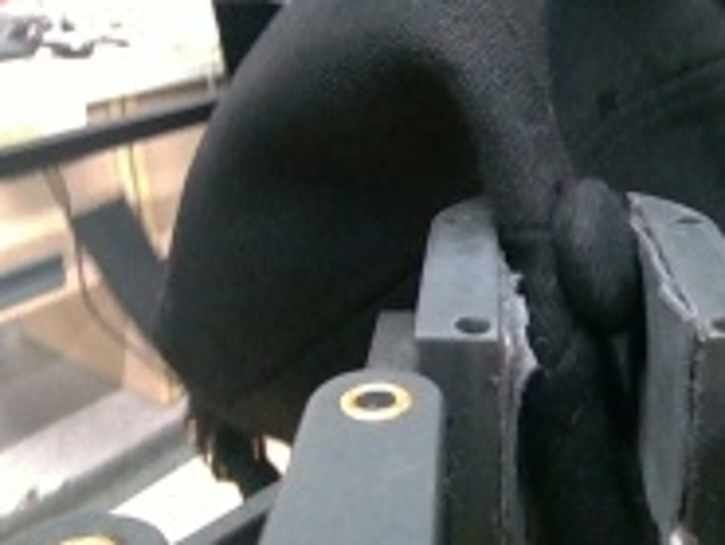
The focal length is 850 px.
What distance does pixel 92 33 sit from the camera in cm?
181.1

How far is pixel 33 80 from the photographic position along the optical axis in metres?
1.54

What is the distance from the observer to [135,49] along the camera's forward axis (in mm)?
1714

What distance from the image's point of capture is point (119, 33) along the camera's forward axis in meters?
1.81

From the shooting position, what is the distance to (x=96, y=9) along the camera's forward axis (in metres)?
1.96

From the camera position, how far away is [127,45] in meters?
1.75

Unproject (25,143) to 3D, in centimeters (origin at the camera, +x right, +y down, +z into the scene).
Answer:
(-46.4, -18.3, 124.9)

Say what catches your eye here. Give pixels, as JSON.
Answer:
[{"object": "cap", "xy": [491, 103]}]

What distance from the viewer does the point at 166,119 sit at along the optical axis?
142.3 cm

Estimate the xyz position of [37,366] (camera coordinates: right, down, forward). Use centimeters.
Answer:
(-71.0, 20.5, 201.4)

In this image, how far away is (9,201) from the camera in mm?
1540
